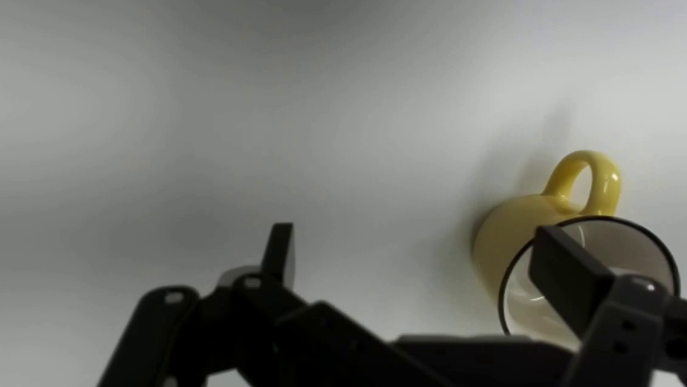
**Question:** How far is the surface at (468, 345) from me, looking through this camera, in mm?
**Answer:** 96

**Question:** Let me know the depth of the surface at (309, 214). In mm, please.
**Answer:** 334

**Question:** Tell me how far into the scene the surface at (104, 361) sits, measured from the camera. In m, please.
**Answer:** 0.366

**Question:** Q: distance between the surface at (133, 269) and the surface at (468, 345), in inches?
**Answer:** 12.5

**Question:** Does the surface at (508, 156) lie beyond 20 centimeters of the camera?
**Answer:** Yes

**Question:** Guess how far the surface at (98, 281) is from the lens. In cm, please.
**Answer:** 35.0

